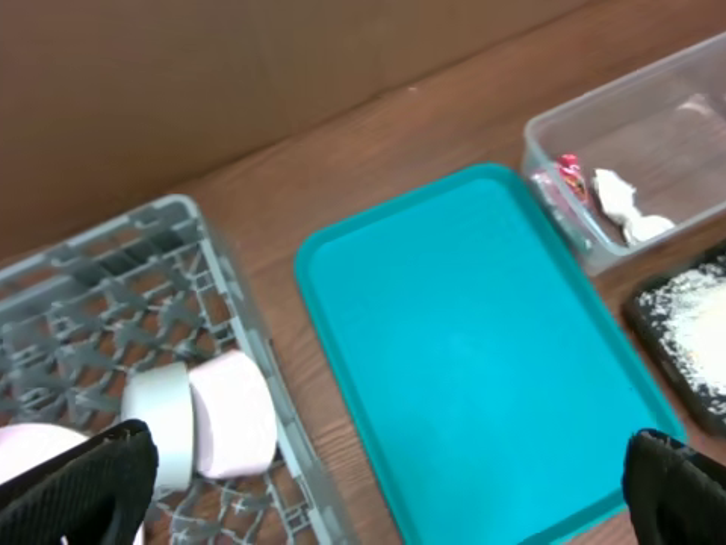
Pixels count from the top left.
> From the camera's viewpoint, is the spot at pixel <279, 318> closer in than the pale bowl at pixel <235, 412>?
no
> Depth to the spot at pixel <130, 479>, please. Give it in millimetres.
89 millimetres from the camera.
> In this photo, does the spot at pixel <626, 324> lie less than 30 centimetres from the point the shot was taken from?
no
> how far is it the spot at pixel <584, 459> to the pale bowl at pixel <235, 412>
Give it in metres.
Around 0.350 metres.
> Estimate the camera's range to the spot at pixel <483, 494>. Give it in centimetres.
Approximately 48.8 centimetres.
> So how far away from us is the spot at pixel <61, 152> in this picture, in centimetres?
Maybe 54.1 centimetres.
